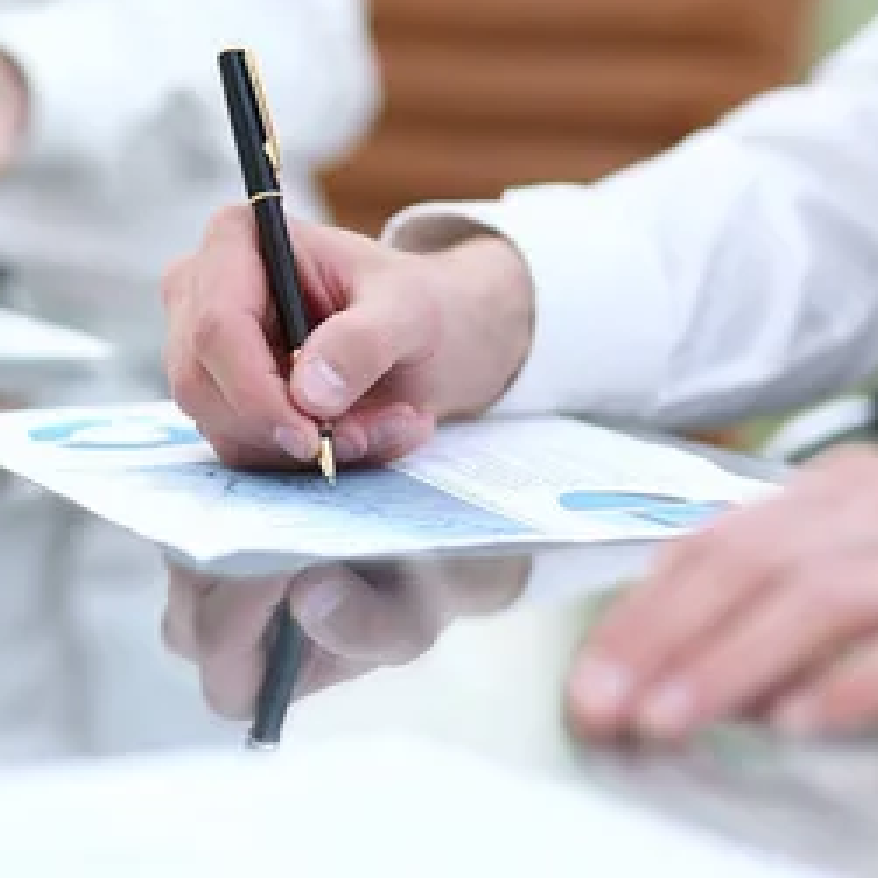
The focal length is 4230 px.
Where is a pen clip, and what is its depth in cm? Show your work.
Pixel: (264, 113)
Opposite edges: (246, 50), (281, 176)
Apparent size = sqrt((281 - 246)^2 + (176 - 50)^2) = 131 px
True size: about 4.2 cm
Depth = focal length * true size / apparent size = 4230 * 4.2 / 131 = 135.6 cm
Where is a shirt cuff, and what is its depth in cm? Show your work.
Pixel: (568, 295)
Opposite edges: (487, 204), (659, 397)
Apparent size = sqrt((659 - 487)^2 + (397 - 204)^2) = 259 px
True size: about 9.0 cm
Depth = focal length * true size / apparent size = 4230 * 9.0 / 259 = 147.0 cm
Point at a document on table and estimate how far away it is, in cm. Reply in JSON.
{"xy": [362, 501], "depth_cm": 125.4}
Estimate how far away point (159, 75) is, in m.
2.176
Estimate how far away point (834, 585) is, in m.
1.046
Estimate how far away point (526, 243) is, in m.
1.483
